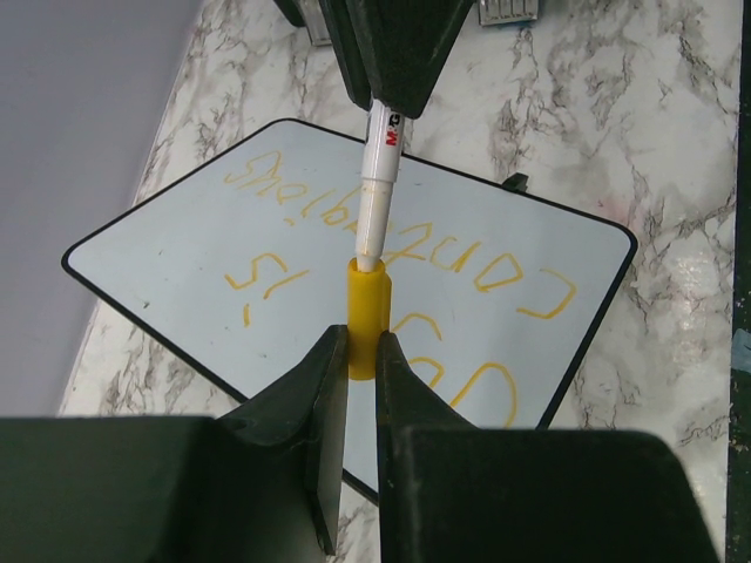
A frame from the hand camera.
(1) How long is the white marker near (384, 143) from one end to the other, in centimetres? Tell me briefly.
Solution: Tip to tip, the white marker near (384, 143) measures about 4.6 cm.
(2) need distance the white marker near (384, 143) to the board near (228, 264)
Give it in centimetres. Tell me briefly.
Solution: The white marker near (384, 143) and the board near (228, 264) sit about 29.6 cm from each other.
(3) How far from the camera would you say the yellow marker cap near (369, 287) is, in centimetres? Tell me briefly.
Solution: The yellow marker cap near (369, 287) sits 13.5 cm from the camera.
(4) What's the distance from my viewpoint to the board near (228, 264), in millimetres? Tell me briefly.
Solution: From the lens, the board near (228, 264) is about 387 mm away.
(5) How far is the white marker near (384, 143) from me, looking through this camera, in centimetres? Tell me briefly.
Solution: The estimated depth of the white marker near (384, 143) from the camera is 12.1 cm.
